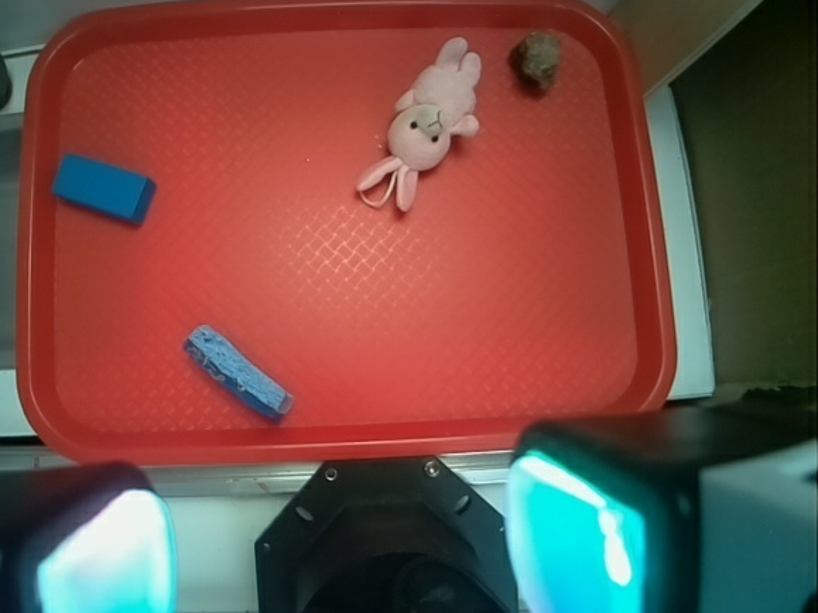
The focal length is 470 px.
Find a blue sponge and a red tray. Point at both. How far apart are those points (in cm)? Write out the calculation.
Blue sponge: pixel (238, 372), depth ~ 26.2 cm
Red tray: pixel (339, 439), depth ~ 27.6 cm
Offset in the image plane ~ 7.0 cm
Depth offset = 27.6 - 26.2 = 1.4 cm
Straight-line distance = sqrt(offset in the image plane**2 + depth offset**2) = sqrt(7.0**2 + 1.4**2) = 7.1 cm
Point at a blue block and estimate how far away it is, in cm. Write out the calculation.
Pixel: (103, 187)
Edges: (56, 172), (150, 203)
Size in pixels = sqrt((150 - 56)**2 + (203 - 172)**2) = 99 px
True size ~ 6.2 cm
Depth = focal length * true size / size in pixels = 470 * 6.2 / 99 = 29.4 cm
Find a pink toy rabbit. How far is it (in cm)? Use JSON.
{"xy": [425, 125], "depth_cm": 26.6}
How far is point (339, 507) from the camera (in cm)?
26.6
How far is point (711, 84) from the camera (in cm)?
28.1
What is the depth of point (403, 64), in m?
0.31
